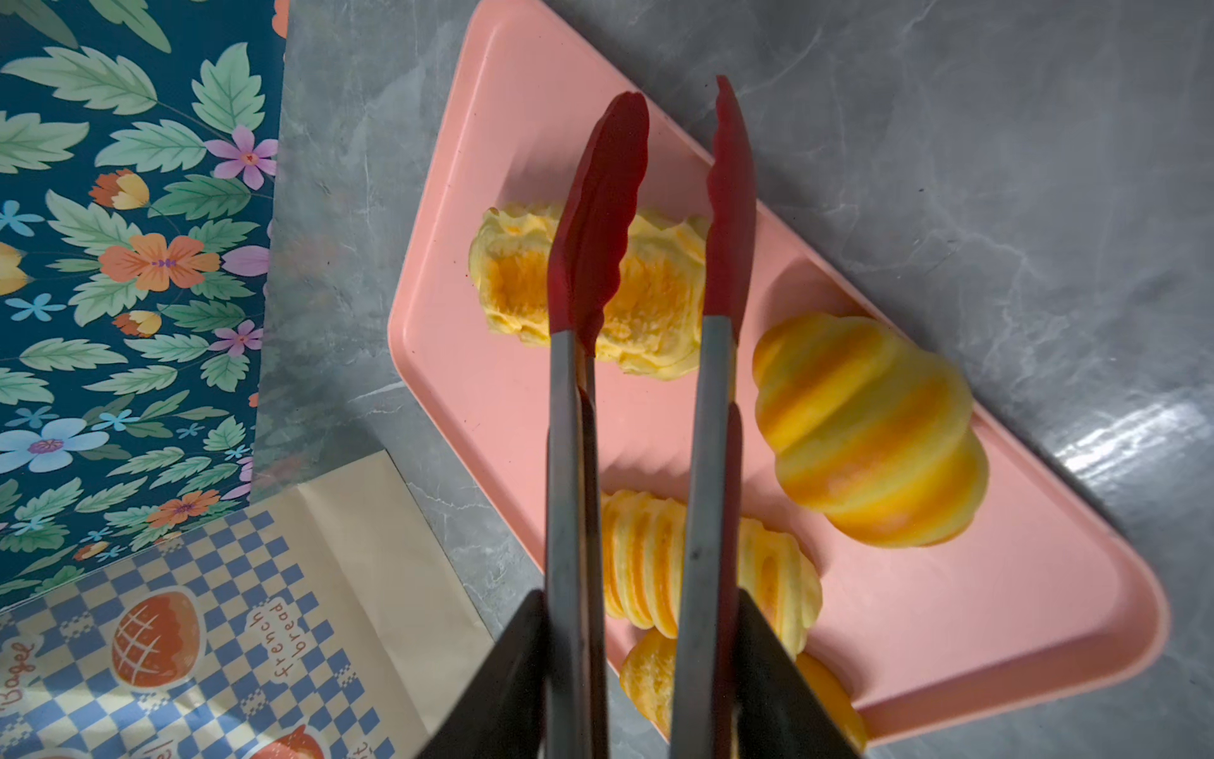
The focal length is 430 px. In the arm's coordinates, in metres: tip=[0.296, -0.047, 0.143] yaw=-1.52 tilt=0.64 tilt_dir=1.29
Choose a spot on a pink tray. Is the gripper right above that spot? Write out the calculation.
Pink tray: pixel (1009, 618)
Spot straight below the gripper: (631, 609)
Gap right in the picture ≈ 0.089 m
Gap up in the picture ≈ -0.061 m
Picture right, in the arm's axes = (cos(yaw), sin(yaw)) = (cos(-1.52), sin(-1.52)) = (0.051, -0.999)
Picture up, in the arm's axes = (-sin(yaw), cos(yaw)) = (0.999, 0.051)
Move = gap right * picture right + gap up * picture up = 0.089 * (0.051, -0.999) + (-0.061) * (0.999, 0.051) = (-0.056, -0.092) m
Goal = tip + move = (0.296, -0.047) + (-0.056, -0.092) = (0.240, -0.139) m
Distance to move = sqrt((-0.056)^2 + (-0.092)^2) = 0.108 m
Lined up (within 0.02 m)? 0.108 >= 0.02, so no
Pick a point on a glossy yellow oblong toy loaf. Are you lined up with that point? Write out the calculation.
Glossy yellow oblong toy loaf: pixel (866, 407)
Spot straight below the gripper: (631, 609)
Gap right in the picture ≈ 0.033 m
Gap up in the picture ≈ 0.027 m
Picture right, in the arm's axes = (cos(yaw), sin(yaw)) = (cos(-1.52), sin(-1.52)) = (0.051, -0.999)
Picture up, in the arm's axes = (-sin(yaw), cos(yaw)) = (0.999, 0.051)
Move = gap right * picture right + gap up * picture up = 0.033 * (0.051, -0.999) + 0.027 * (0.999, 0.051) = (0.029, -0.032) m
Goal = tip + move = (0.296, -0.047) + (0.029, -0.032) = (0.325, -0.079) m
Distance to move = sqrt(0.029^2 + (-0.032)^2) = 0.043 m
Lined up (within 0.02 m)? 0.043 >= 0.02, so no
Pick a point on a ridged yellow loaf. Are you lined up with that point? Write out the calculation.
Ridged yellow loaf: pixel (642, 520)
Spot straight below the gripper: (631, 609)
Gap right in the picture ≈ -0.063 m, after correcting for the viewing angle (in raw pixels, the point is right of the landing spot)
Gap up in the picture ≈ -0.060 m, after correcting for the viewing angle (in raw pixels, the point is above the landing spot)
Picture right, in the arm's axes = (cos(yaw), sin(yaw)) = (cos(-1.52), sin(-1.52)) = (0.051, -0.999)
Picture up, in the arm's axes = (-sin(yaw), cos(yaw)) = (0.999, 0.051)
Move = gap right * picture right + gap up * picture up = -0.063 * (0.051, -0.999) + (-0.060) * (0.999, 0.051) = (-0.063, 0.060) m
Goal = tip + move = (0.296, -0.047) + (-0.063, 0.060) = (0.233, 0.013) m
Distance to move = sqrt((-0.063)^2 + 0.060^2) = 0.087 m
Lined up (within 0.02 m)? 0.087 >= 0.02, so no
